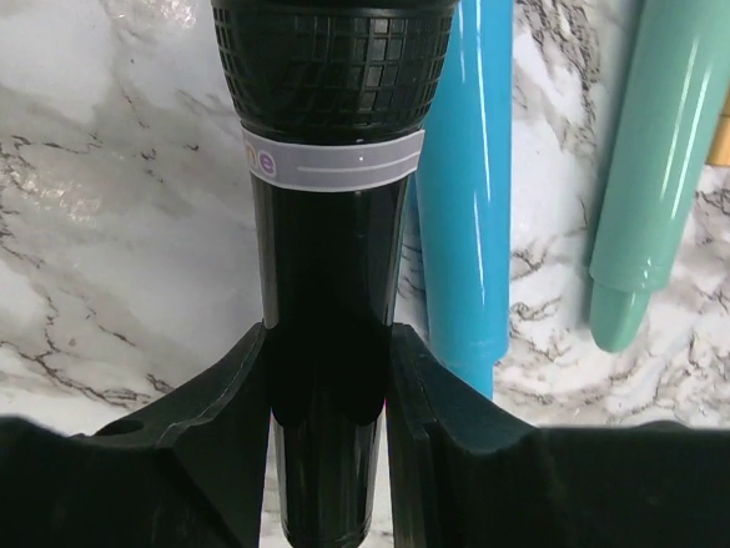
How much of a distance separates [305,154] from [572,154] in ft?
0.516

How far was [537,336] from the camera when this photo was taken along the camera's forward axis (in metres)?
0.238

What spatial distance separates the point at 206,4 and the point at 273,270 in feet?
0.301

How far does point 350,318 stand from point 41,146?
0.110 meters

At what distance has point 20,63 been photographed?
13.4 centimetres

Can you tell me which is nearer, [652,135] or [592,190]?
[652,135]

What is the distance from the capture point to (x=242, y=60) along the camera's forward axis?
81 millimetres

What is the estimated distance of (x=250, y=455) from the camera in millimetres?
98

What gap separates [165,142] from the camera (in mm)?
154

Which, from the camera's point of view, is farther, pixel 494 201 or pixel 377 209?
pixel 494 201

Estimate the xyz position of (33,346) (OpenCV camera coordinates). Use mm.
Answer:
(-113, 25, 163)

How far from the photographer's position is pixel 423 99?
0.295ft

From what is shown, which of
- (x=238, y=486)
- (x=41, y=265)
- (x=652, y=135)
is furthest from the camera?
(x=652, y=135)

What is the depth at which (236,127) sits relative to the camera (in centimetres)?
16.0

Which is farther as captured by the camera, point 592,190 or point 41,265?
point 592,190

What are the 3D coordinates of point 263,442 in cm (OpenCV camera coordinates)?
(-2.4, 4.0, 11.6)

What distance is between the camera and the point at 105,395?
17.7cm

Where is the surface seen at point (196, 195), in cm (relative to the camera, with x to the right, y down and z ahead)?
(-5.7, -2.6, 16.3)

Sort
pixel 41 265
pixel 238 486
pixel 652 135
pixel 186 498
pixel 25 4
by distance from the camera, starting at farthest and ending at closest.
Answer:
pixel 652 135, pixel 41 265, pixel 25 4, pixel 238 486, pixel 186 498

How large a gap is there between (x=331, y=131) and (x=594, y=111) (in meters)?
0.162

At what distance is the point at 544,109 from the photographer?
19.5cm

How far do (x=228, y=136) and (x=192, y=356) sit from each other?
8.2 cm

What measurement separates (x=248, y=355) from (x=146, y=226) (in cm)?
7.6
